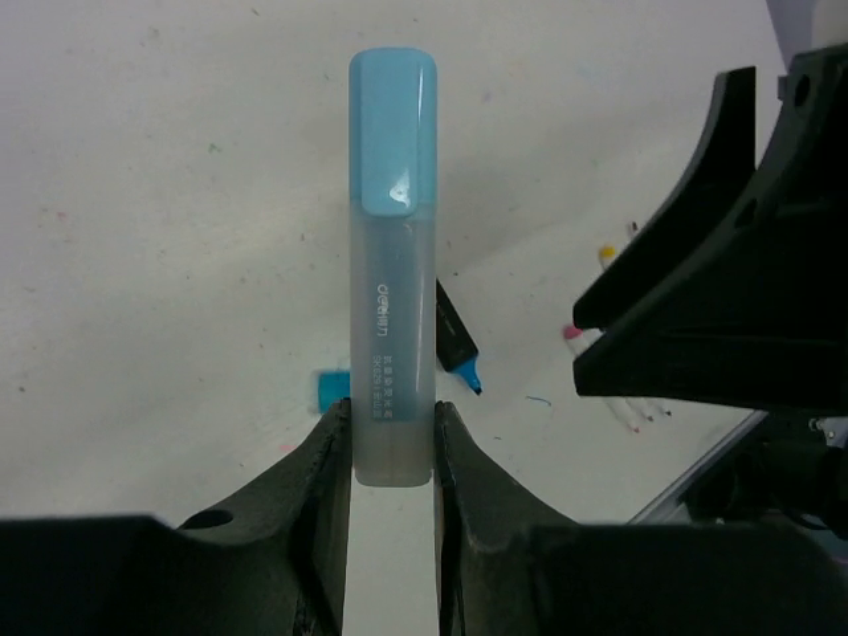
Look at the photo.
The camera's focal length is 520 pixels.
Measured across, the blue cap at column 392, row 80 comes to 0.02 m.
Along the camera's viewing axis, the black marker is 0.34 m out.
The camera is separated from the blue cap at column 392, row 80 by 0.13 m.
Measured along its longest side, the blue cap at column 392, row 80 is about 0.04 m.
